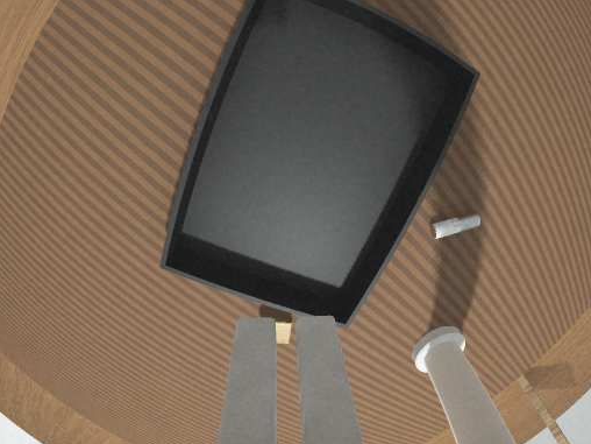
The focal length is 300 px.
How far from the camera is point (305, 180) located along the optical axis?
12.36 inches

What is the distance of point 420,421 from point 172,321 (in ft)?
1.81

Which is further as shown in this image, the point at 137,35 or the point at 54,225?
the point at 54,225

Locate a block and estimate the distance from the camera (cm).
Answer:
[280,323], 34.3 cm

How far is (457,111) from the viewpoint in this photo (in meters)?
0.25

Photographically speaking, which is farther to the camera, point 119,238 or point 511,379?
point 511,379

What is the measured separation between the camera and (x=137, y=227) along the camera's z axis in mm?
330

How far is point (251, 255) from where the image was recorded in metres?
0.34

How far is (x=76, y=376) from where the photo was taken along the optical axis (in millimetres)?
444

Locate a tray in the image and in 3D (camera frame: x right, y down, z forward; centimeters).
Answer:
(313, 154), at (1.9, -6.9, 30.4)

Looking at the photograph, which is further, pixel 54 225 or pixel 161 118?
pixel 54 225

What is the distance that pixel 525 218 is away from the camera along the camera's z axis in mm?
345

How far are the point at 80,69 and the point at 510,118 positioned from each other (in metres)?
0.52

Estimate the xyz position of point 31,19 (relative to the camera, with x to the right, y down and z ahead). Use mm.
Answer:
(-1069, -822, 681)

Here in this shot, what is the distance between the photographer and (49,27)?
0.23 metres

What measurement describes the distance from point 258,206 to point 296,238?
0.06 meters

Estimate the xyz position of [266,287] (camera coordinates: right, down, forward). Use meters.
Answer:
(-0.033, 0.075, 0.341)

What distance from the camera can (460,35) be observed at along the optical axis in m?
0.26

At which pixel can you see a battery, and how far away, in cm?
(455, 225), 32.5 cm

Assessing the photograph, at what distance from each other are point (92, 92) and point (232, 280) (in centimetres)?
27.2
